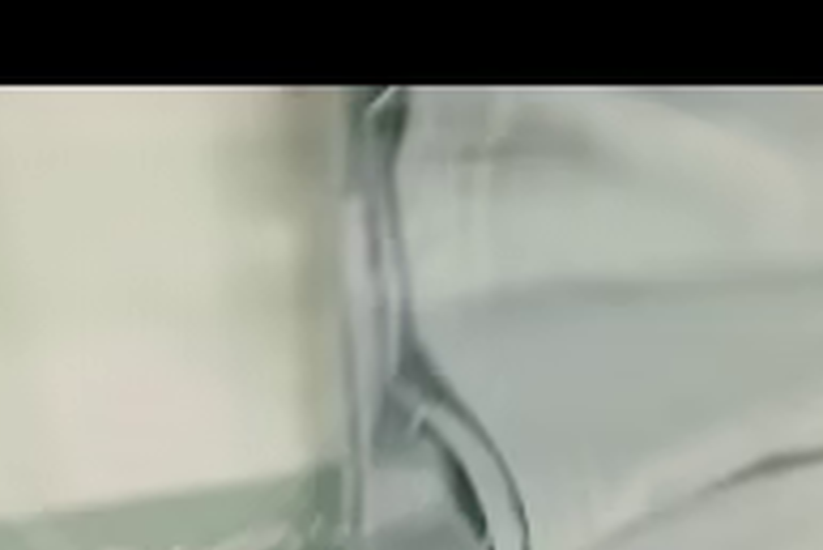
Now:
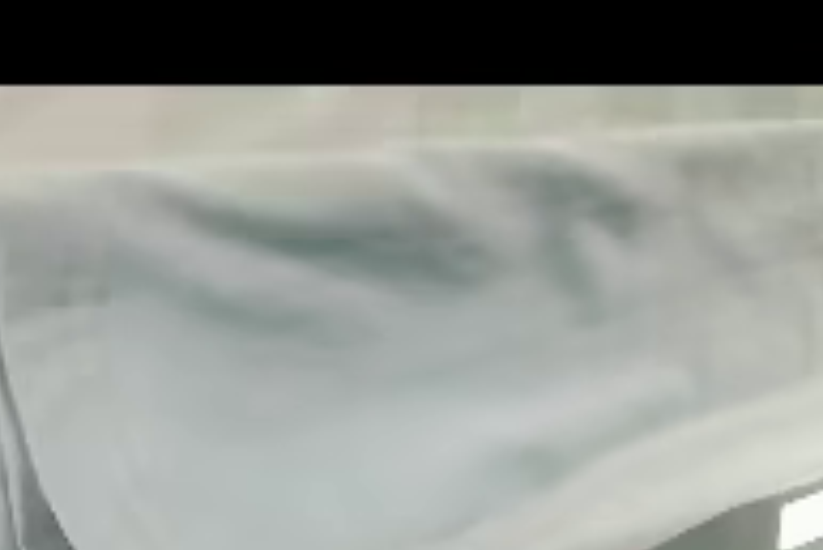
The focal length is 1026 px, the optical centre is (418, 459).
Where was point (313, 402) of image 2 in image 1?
[675, 264]
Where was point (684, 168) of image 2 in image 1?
out of view
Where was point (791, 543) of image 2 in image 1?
out of view
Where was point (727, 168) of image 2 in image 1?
out of view
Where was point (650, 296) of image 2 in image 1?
out of view
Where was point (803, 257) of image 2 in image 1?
out of view
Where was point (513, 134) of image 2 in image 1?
out of view
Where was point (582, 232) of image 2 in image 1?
out of view
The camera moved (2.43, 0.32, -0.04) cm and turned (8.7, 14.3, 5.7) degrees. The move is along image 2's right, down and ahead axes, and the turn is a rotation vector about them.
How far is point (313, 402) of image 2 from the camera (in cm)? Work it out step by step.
In image 1: (675, 264)
Lens distortion: small
Without the rotation = (675, 264) rotated by (-8.7, -14.3, -5.7) degrees = (400, 415)
Disparity in x = 400 − 313 = 87 px
Pixels from centre = 400 − 418 = -18 px
Depth = (focal length × move right − pixels from centre × move ahead) / disparity = (1026 × 2.43 − (-18) × (-0.04)) / 87 = (2493.18 − 0.72) / 87 = 2492.46 / 87 = 28.6 cm
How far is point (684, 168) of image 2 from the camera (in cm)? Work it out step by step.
In image 1: out of view, so can't triangulate
Estimated depth ≈ 36.3 cm
